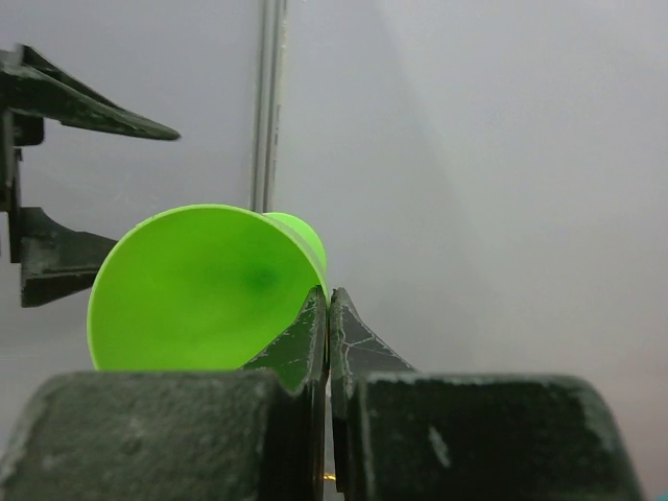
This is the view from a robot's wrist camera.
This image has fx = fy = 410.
Q: whether the spot at pixel (75, 65) is farther from the viewer than the spot at pixel (501, 164)
Write 1 for yes and 0 for no.
A: 1
Q: Between the spot at pixel (604, 100) and the spot at pixel (81, 462), what's closest to the camera?
A: spot at pixel (81, 462)
Q: Please tell me the depth of the spot at pixel (47, 420) as seen from the camera. Measure in inches. Digits only.
A: 1.3
Q: Would the spot at pixel (636, 305) be farther from the viewpoint than the spot at pixel (361, 254)? Write 1 for yes and 0 for no.
A: 0
Q: Checking: how far is the spot at pixel (501, 164) from the spot at pixel (361, 254)? Measure in inches. Digits only.
A: 10.0
Q: Measure the straight-line distance from the spot at pixel (47, 420) to the spot at pixel (604, 100). Measure in inches. Digits only.
A: 18.2
